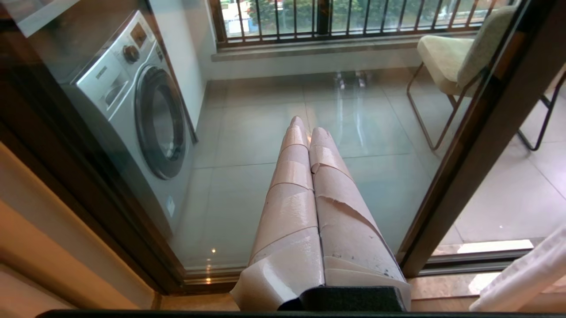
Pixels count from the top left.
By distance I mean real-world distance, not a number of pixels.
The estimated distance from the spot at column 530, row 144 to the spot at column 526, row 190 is 36 centimeters.
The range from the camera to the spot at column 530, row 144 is 156 centimeters.
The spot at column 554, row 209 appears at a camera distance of 129 centimeters.
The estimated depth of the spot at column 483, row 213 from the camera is 129 centimeters.
